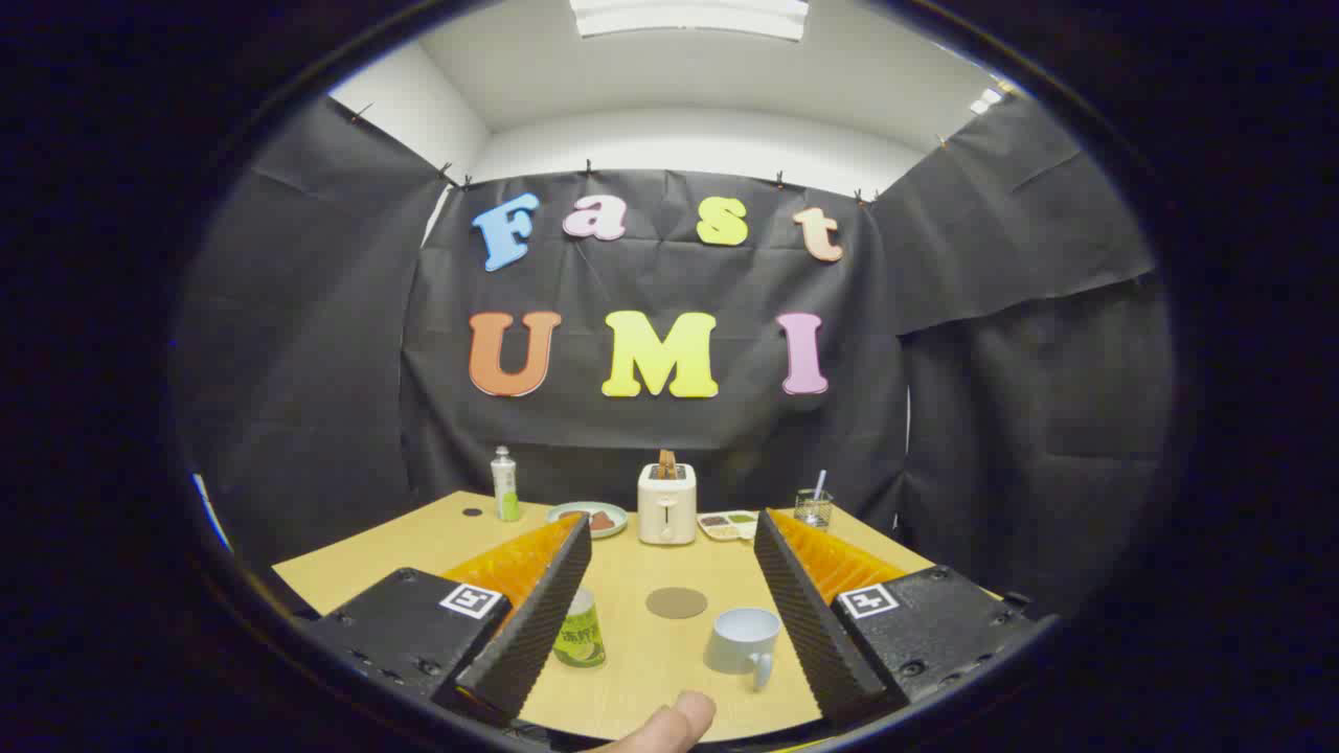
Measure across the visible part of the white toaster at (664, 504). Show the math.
True size: about 11.9 cm
Edge pixels: (638, 504), (695, 504)
Apparent size = 695 - 638 = 57 px
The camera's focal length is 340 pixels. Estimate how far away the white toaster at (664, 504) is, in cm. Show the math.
Depth = focal length * true size / apparent size = 340 * 11.9 / 57 = 71.0 cm
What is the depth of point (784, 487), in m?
0.987
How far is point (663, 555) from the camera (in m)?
0.599
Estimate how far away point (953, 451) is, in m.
0.782
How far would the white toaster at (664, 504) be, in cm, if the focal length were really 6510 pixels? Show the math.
Depth = focal length * true size / apparent size = 6510 * 11.9 / 57 = 1359.1 cm
